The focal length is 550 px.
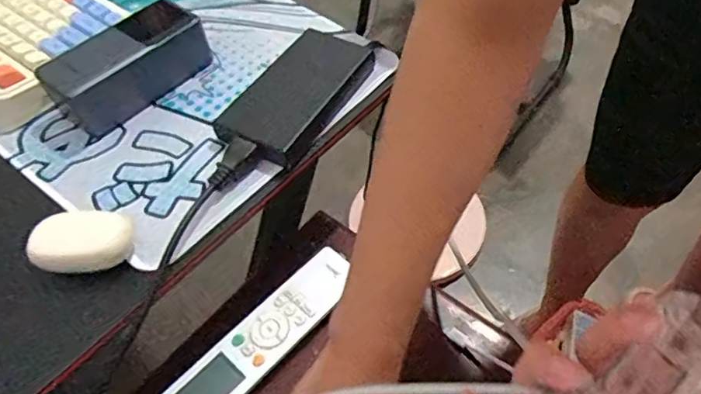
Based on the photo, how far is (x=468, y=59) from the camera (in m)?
0.32

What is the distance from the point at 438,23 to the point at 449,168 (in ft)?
0.31

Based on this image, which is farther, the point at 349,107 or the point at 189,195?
the point at 349,107

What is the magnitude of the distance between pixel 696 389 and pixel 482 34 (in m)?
0.22

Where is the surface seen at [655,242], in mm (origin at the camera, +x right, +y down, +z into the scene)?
(637, 97, 1068)

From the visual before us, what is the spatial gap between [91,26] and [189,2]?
0.10 m

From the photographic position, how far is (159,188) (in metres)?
0.45

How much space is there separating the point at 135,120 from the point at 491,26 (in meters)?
0.32

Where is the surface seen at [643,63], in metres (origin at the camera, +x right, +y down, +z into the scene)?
(0.337, -0.153, 0.581)

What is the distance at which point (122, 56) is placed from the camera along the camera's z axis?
0.47 m

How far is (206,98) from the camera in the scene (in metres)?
0.51

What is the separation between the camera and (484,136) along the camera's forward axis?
0.35 m

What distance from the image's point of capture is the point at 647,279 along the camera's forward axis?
1.07 m

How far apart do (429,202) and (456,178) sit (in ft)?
0.08

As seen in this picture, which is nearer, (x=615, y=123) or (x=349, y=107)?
(x=349, y=107)

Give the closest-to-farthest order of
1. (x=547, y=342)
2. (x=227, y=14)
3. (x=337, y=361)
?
(x=337, y=361) < (x=227, y=14) < (x=547, y=342)

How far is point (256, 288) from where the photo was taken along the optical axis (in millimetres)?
546

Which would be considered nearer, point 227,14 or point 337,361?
point 337,361

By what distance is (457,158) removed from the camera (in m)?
0.35

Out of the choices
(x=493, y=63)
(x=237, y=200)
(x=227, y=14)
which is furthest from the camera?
(x=227, y=14)

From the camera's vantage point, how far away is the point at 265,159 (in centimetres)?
45.7

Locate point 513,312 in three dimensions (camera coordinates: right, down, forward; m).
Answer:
(0.342, 0.242, 1.116)

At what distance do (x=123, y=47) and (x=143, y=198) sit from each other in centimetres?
12.7
